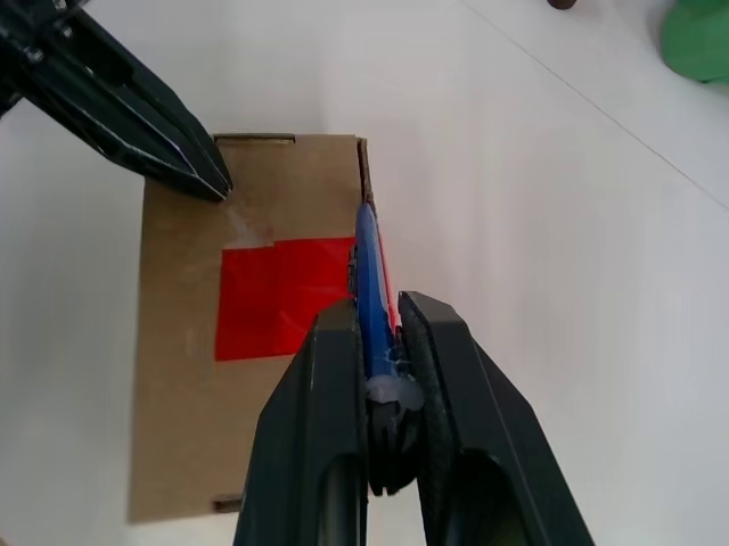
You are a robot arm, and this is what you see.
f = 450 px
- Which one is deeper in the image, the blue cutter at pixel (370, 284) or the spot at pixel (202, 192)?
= spot at pixel (202, 192)
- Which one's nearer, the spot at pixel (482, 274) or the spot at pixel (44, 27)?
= spot at pixel (44, 27)
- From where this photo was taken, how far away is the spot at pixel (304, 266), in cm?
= 16.7
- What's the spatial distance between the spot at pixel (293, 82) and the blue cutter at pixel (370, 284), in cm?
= 21.5
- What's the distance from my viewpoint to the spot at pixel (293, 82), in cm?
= 27.1
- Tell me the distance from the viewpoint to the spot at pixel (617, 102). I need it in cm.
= 30.8
